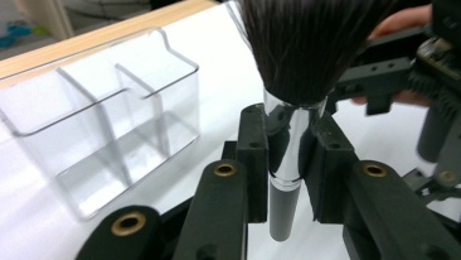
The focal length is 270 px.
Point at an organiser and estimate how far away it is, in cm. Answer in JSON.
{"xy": [98, 112], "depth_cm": 17.3}
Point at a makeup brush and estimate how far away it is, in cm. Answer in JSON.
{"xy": [315, 0], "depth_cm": 5.4}
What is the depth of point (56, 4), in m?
1.386
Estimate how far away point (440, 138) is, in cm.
18.8
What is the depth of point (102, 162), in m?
0.197
